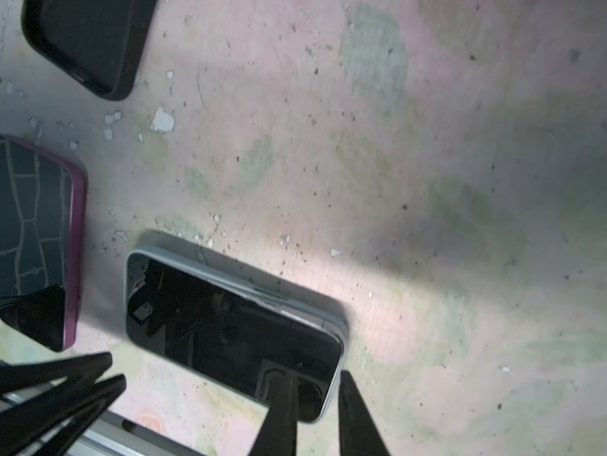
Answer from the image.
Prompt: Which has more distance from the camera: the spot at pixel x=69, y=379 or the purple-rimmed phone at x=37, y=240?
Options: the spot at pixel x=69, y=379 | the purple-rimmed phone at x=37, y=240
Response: the purple-rimmed phone at x=37, y=240

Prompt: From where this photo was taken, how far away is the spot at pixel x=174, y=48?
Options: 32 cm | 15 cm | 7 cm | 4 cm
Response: 15 cm

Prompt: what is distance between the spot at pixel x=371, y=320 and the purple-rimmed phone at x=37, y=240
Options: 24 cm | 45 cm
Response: 24 cm

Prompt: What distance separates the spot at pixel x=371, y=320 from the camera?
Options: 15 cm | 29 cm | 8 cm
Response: 15 cm

